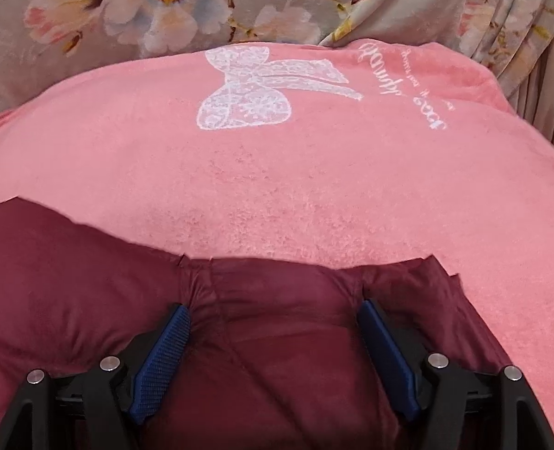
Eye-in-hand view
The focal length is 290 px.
Operator: Distance from camera: which is greater, pixel (376, 427) or pixel (60, 318)? Use a full sentence.
Robot: Of pixel (376, 427) and pixel (60, 318), the one with the larger depth is pixel (60, 318).
Operator: depth of pixel (310, 216)
Use a full sentence.
Robot: From the viewpoint of this photo, pixel (310, 216) is 199 mm away.
Operator: i need the depth for pixel (70, 355)
Use a full sentence.
Robot: By my estimate, pixel (70, 355) is 110 mm from the camera.
Operator: What's the depth to pixel (160, 75)? Use a full sentence.
Robot: The depth of pixel (160, 75) is 371 mm.
Operator: Tell me the distance between the camera and pixel (330, 154). Use a full sentence.
Robot: The z-distance from the camera to pixel (330, 154) is 250 mm.
Operator: Tell me the distance between the camera and pixel (37, 158). Use a full sentence.
Robot: Measured from the camera, pixel (37, 158) is 262 mm away.
Operator: Next, the distance between pixel (330, 154) and pixel (310, 216). Use a full sentence.
Robot: Going straight from pixel (330, 154) to pixel (310, 216) covers 81 mm.
